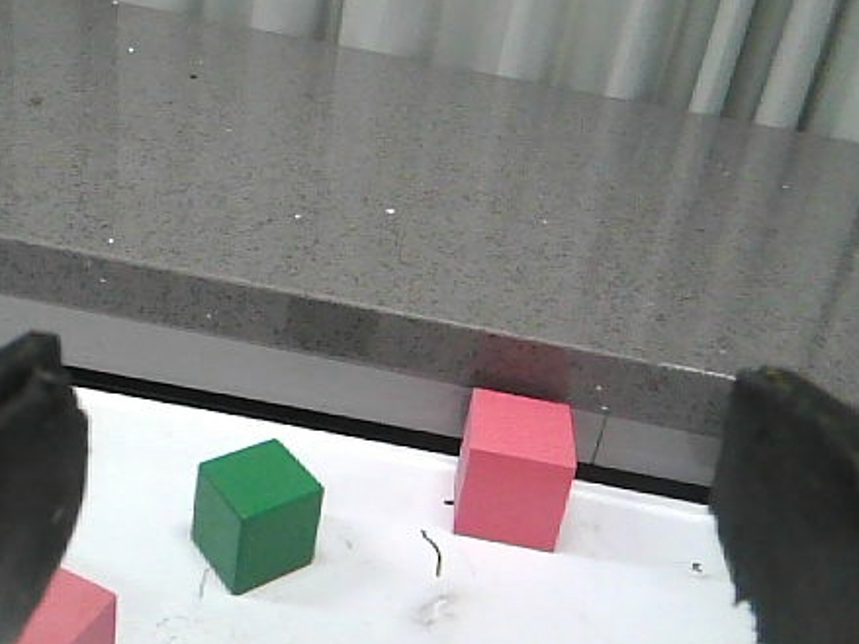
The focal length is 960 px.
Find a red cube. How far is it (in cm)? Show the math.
Location: (515, 466)
Endpoints: (502, 542), (530, 397)
Apparent size = sqrt((530 - 502)**2 + (542 - 397)**2) = 148 px
True size ~ 8.3 cm
Distance = focal length * true size / apparent size = 960 * 8.3 / 148 = 53.8 cm
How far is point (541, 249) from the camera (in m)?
0.706
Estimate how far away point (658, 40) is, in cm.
115.8
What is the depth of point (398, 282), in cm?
61.9
